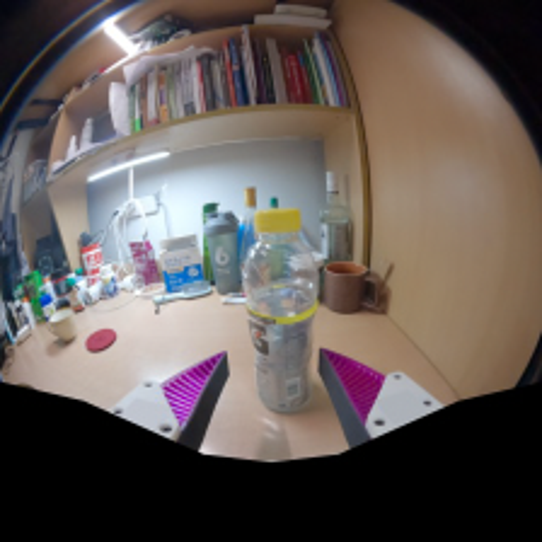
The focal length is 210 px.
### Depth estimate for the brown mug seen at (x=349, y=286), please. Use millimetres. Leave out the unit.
429

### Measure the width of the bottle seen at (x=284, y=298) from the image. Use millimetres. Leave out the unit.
62

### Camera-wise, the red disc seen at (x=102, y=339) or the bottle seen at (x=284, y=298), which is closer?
bottle

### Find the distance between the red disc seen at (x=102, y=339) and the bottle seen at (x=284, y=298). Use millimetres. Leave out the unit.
447

